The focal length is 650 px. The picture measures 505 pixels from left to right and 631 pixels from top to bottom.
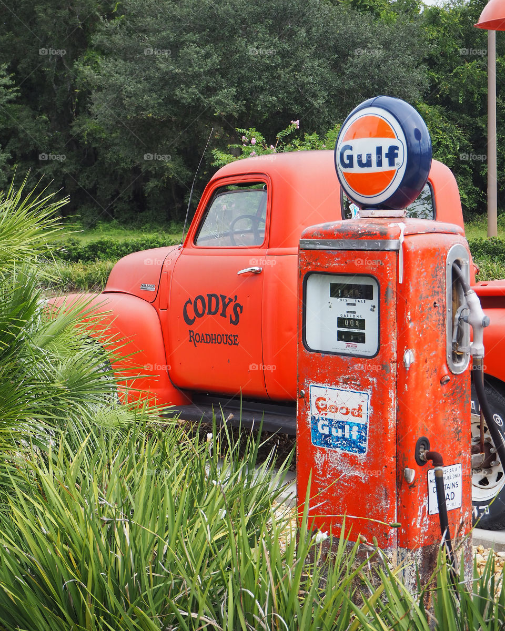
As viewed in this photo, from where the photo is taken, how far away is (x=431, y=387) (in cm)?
268

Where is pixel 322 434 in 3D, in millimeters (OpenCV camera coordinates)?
(301, 513, 2814)

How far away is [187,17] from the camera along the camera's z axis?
24.6 metres

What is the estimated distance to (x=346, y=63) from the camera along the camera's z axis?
25.5 m

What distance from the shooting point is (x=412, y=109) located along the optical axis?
106 inches

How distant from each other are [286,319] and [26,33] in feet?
105

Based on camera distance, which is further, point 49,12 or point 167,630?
point 49,12

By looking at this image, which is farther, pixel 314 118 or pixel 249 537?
pixel 314 118

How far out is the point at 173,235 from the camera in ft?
83.6

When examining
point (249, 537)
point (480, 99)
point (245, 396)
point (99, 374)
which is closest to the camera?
point (249, 537)

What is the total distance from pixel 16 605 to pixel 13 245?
1710 millimetres

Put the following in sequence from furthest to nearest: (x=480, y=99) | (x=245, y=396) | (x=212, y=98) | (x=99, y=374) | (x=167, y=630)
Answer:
(x=480, y=99) → (x=212, y=98) → (x=245, y=396) → (x=99, y=374) → (x=167, y=630)

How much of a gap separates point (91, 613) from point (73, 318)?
6.33 feet

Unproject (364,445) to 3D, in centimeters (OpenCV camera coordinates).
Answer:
(46, 54, 268)

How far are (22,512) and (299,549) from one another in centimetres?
120

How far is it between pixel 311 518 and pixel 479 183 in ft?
97.8

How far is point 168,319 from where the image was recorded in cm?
500

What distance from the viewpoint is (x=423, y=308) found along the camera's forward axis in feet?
8.61

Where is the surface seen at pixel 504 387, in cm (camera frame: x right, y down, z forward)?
(144, 41, 373)

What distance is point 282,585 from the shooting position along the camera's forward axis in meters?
2.04

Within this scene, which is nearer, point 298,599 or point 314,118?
point 298,599

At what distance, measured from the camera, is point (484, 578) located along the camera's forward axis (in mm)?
2061

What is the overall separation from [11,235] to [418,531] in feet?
7.71
